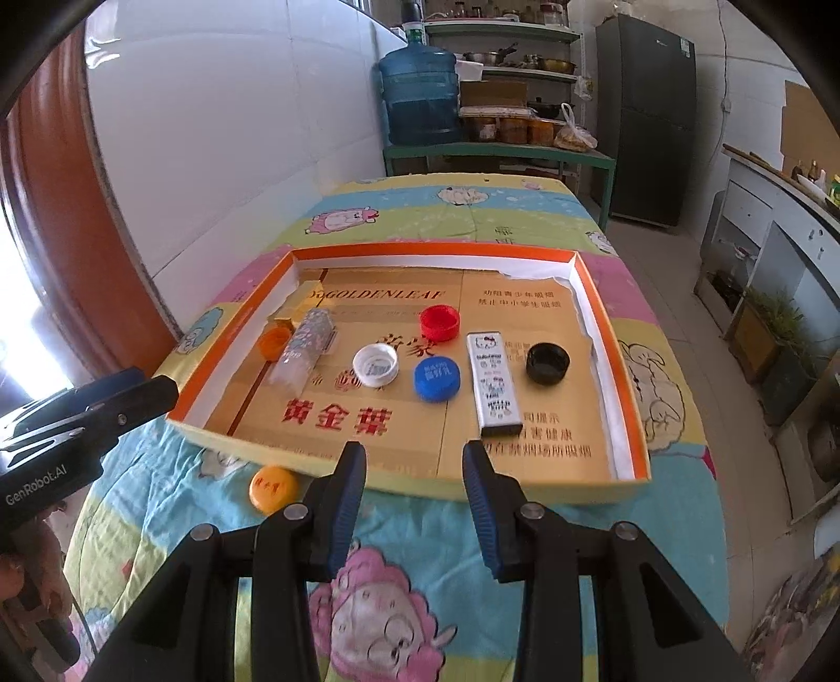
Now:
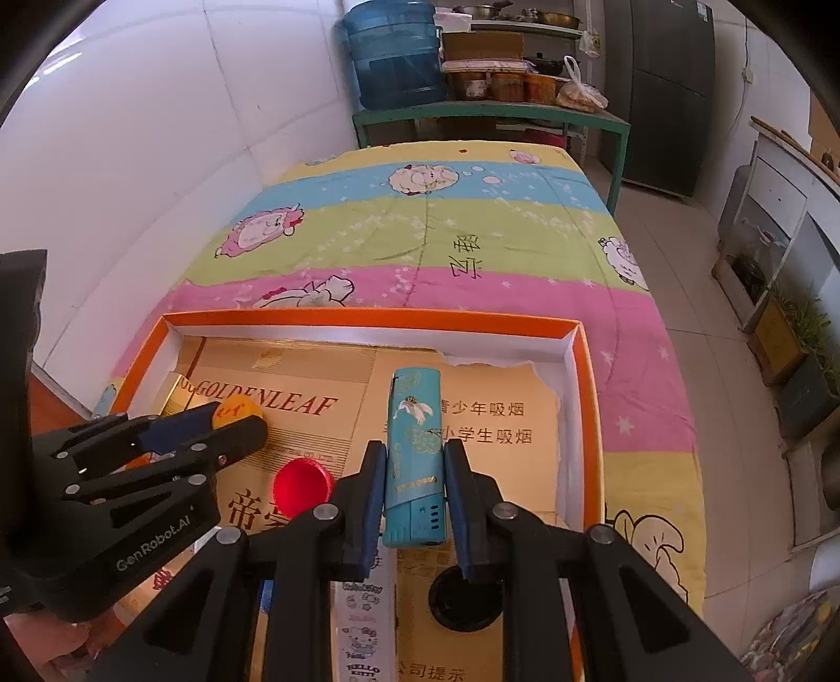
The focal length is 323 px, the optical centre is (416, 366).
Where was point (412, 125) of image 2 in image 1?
[424, 162]
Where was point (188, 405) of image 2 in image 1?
[319, 304]
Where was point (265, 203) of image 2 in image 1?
[333, 206]
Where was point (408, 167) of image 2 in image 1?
[449, 188]
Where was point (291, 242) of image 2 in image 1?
[375, 226]
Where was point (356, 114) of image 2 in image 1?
[386, 148]
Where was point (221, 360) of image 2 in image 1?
[344, 279]
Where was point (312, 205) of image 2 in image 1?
[381, 207]
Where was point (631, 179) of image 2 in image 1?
[619, 212]
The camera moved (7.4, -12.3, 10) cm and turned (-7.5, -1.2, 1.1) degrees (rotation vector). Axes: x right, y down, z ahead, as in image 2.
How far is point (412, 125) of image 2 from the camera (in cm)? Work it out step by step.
Match in image 1: (424, 162)
Lens distortion: too large to triangulate
Depth by eye ≈ 129.0 cm
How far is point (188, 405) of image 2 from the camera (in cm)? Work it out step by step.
Match in image 1: (319, 304)
Lens distortion: too large to triangulate
Depth by eye ≈ 18.7 cm
